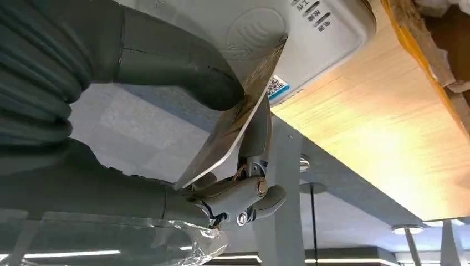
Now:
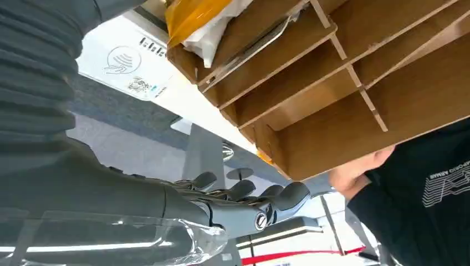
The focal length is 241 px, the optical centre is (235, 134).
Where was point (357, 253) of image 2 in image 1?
out of view
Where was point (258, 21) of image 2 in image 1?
out of view
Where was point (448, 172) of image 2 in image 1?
out of view
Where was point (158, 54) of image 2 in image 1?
[318, 25]
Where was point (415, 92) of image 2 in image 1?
out of view
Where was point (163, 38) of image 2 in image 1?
out of view
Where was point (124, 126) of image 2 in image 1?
[203, 123]
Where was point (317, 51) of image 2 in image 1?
out of view
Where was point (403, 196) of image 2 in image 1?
out of view
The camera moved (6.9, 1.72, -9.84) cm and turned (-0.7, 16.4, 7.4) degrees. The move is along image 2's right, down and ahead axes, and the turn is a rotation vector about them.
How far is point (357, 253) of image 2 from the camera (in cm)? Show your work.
Match in image 1: out of view, so can't triangulate
Estimated depth ≈ 309.8 cm
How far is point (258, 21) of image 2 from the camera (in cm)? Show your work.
Match in image 1: out of view, so can't triangulate
Estimated depth ≈ 16.0 cm
